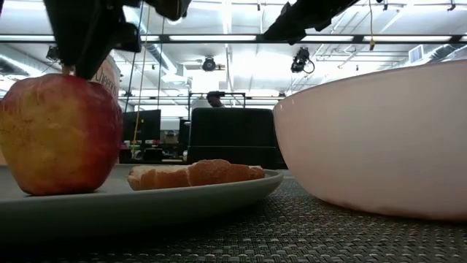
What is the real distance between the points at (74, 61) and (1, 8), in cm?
33.3
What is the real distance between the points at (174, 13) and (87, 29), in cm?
9.3
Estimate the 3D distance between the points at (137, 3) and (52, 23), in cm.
9.7
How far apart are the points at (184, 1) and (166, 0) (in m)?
0.017
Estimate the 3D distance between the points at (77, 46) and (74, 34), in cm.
0.9
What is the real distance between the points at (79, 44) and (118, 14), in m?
0.091
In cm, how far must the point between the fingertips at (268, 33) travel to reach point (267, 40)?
1.4
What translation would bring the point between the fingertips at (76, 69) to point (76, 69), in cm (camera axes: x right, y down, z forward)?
-0.9, -0.3, 1.3
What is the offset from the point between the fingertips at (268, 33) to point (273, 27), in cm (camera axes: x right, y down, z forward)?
0.4, -0.2, -1.7
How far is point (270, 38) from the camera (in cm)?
35.3
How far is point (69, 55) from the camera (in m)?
0.182
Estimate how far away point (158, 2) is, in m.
0.245
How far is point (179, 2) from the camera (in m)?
0.232
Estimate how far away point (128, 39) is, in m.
0.262
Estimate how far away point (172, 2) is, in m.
0.237
